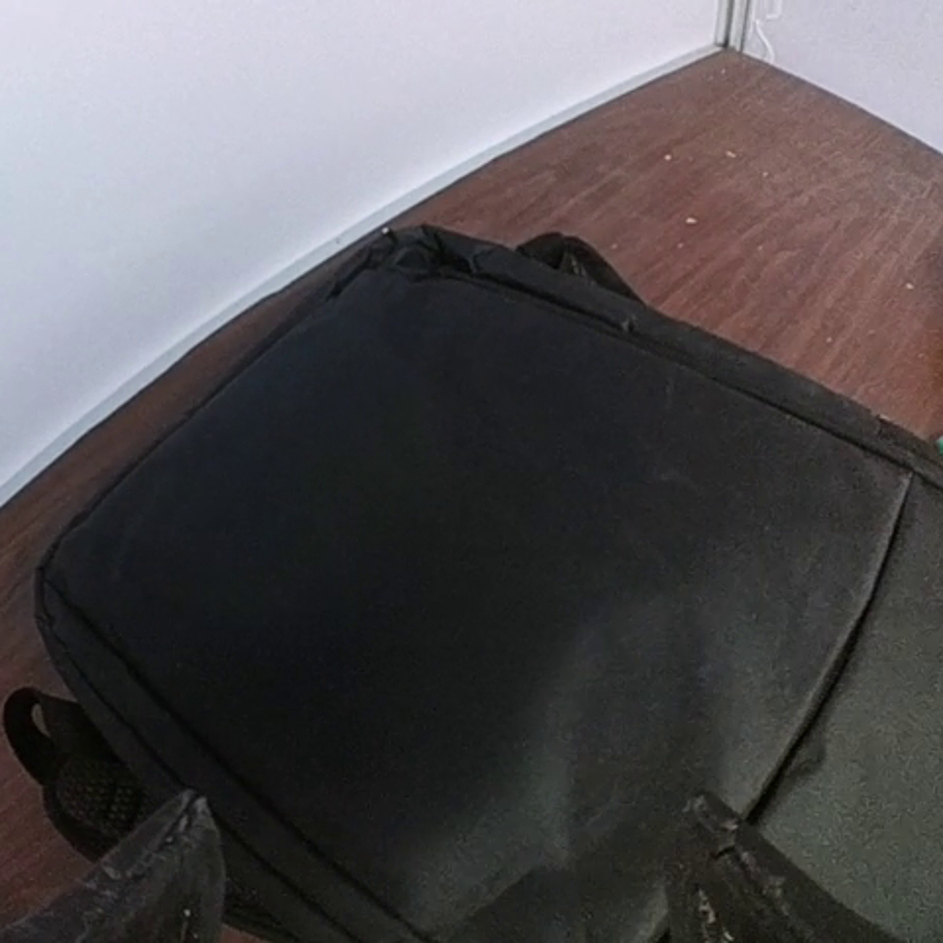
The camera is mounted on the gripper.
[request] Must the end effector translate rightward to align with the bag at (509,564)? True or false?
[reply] true
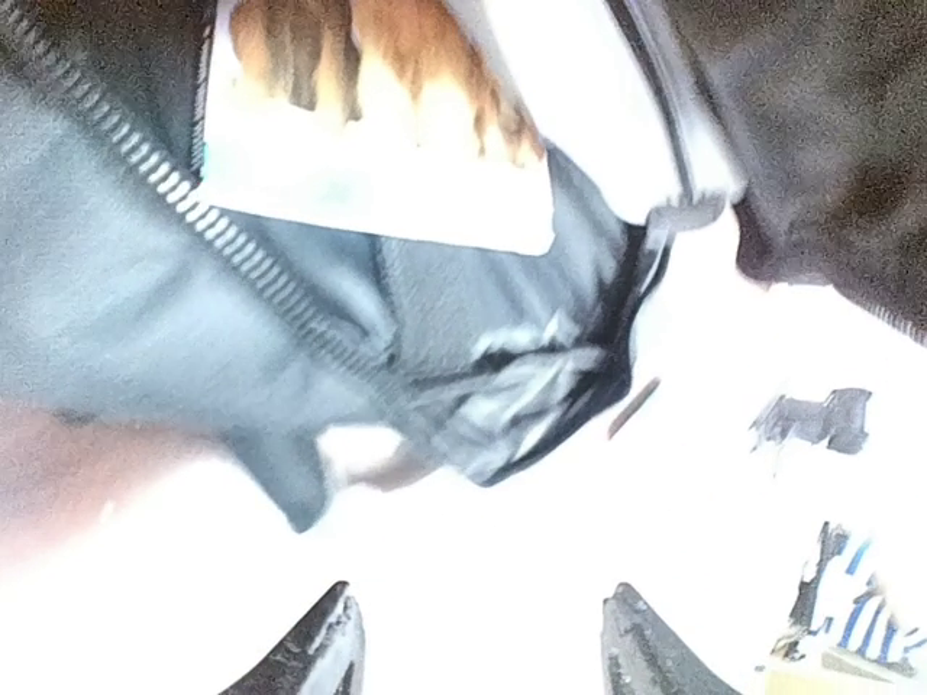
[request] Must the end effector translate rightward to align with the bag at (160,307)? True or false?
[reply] false
